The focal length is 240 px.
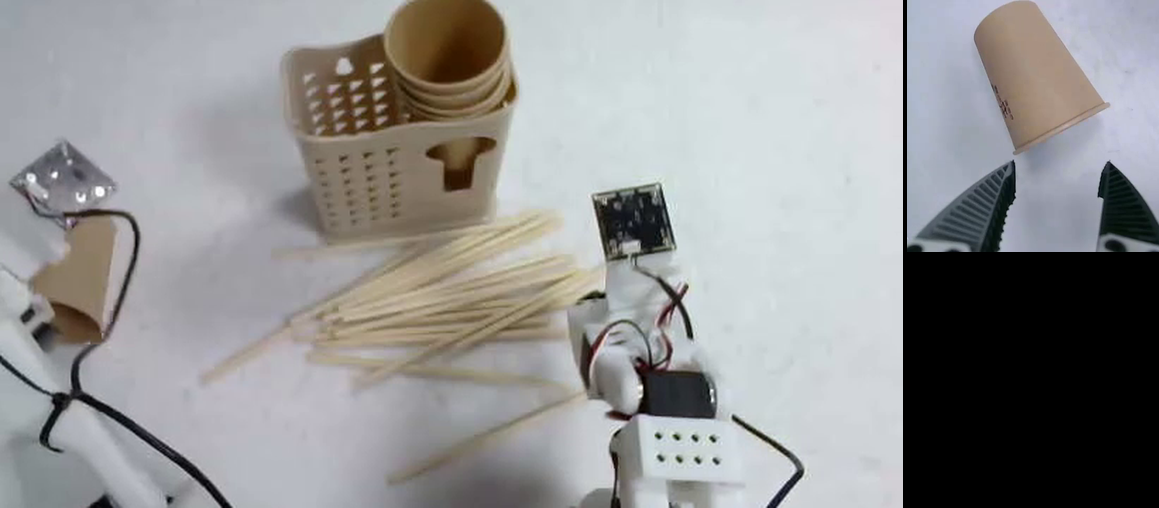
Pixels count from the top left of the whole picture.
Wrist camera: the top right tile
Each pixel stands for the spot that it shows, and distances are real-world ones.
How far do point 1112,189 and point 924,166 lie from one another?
0.931 feet

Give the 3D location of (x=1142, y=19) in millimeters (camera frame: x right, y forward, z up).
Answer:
(75, 164, 73)

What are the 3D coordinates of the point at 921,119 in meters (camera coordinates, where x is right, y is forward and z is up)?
(-0.137, 0.292, 0.009)

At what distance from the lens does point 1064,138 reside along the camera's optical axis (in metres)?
0.214

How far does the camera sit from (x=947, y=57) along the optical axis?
0.248 m

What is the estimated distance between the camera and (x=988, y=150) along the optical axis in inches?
10.17

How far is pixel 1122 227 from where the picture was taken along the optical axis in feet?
0.275

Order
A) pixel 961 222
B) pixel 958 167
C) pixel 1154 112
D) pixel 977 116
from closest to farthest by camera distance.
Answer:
1. pixel 961 222
2. pixel 1154 112
3. pixel 977 116
4. pixel 958 167

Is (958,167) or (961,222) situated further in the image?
(958,167)

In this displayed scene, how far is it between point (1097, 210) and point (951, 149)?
177 millimetres

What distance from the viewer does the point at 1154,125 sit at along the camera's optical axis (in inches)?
7.03

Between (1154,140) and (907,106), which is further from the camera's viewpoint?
(907,106)

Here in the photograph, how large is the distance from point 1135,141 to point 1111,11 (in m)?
0.099

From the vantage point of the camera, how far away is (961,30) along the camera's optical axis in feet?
0.754

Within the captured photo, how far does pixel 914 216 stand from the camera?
371mm

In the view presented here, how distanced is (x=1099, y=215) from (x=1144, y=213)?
0.472ft

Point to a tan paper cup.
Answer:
(1034, 73)

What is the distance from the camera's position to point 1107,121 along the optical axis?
0.633ft
